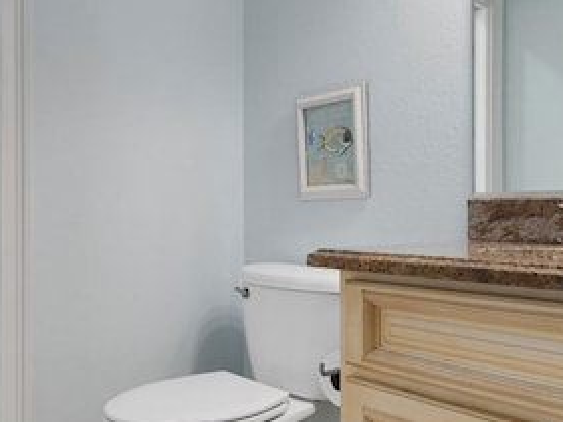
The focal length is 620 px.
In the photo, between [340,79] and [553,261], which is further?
[340,79]

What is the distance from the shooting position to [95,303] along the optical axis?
1.80 metres

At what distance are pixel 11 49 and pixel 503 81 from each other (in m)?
1.23

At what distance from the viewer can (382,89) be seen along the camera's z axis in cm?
175

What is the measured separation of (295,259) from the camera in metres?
2.00

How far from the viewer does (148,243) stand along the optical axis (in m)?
1.93

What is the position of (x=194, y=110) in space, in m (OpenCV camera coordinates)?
(-0.29, -0.34, 2.04)

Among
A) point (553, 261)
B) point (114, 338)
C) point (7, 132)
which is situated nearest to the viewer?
point (553, 261)

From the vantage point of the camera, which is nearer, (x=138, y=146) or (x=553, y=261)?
(x=553, y=261)

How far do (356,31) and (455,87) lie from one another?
1.20ft

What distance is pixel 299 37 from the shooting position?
6.48ft

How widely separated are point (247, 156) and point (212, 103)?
8.6 inches

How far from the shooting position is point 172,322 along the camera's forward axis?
200 cm

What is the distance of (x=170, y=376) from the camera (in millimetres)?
1998

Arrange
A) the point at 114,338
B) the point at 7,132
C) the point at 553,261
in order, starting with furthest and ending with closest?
the point at 114,338, the point at 7,132, the point at 553,261

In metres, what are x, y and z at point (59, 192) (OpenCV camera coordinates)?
(-0.64, -0.05, 1.71)

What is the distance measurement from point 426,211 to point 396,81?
36cm

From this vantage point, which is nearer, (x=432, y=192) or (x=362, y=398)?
(x=362, y=398)

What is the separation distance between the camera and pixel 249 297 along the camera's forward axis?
1814 millimetres

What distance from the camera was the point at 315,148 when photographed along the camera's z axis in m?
1.91

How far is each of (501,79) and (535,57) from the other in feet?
0.27

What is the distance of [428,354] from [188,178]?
1207mm

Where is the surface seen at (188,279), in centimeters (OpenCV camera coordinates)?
(-31, 23, 204)
